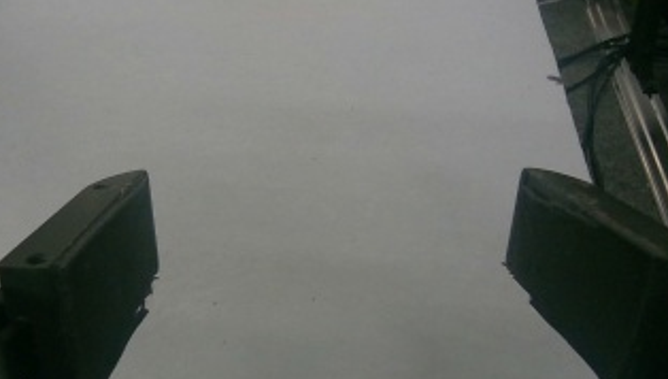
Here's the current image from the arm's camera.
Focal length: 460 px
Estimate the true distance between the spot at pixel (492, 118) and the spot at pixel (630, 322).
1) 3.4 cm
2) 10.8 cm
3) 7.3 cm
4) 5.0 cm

2

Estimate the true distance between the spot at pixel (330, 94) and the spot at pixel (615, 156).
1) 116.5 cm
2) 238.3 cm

1

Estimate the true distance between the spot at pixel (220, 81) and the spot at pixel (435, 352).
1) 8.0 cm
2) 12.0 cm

2

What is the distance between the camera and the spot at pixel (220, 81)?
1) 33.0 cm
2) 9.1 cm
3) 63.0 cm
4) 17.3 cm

4

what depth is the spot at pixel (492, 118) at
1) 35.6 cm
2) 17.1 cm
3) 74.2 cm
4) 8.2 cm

2

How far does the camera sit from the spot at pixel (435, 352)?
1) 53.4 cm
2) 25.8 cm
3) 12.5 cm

3

